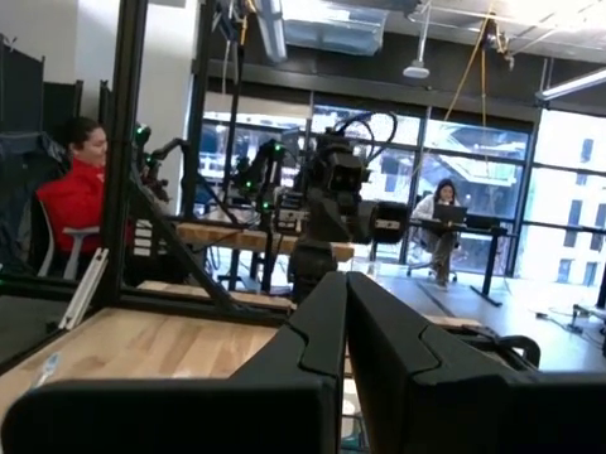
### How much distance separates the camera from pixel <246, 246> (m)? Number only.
1.751

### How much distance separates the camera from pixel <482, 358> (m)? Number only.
0.062

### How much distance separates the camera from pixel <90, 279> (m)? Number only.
0.704

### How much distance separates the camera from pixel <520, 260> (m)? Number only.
4.718

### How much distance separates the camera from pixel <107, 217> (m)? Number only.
0.731

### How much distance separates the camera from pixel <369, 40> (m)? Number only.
4.095

